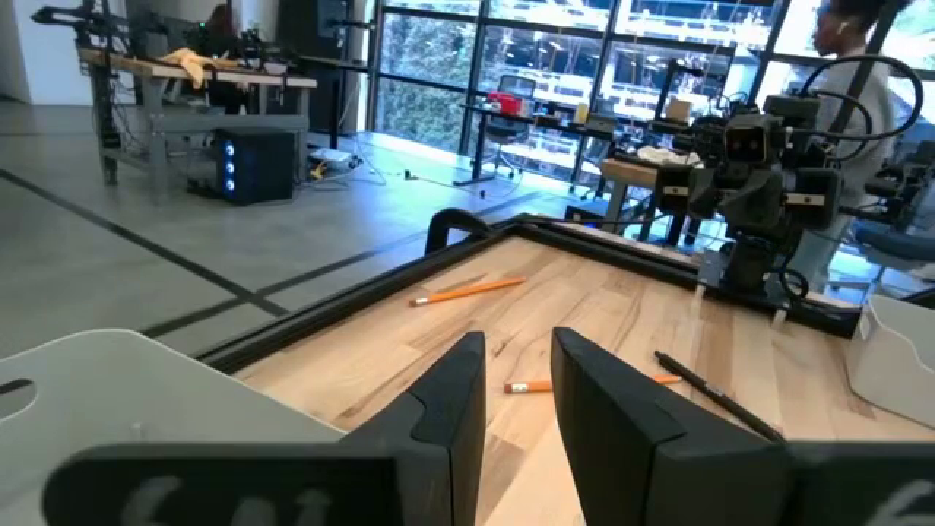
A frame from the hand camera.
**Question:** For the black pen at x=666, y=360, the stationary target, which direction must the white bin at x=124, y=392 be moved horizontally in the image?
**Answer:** Right.

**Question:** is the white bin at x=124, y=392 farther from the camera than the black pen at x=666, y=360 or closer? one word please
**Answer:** Closer.

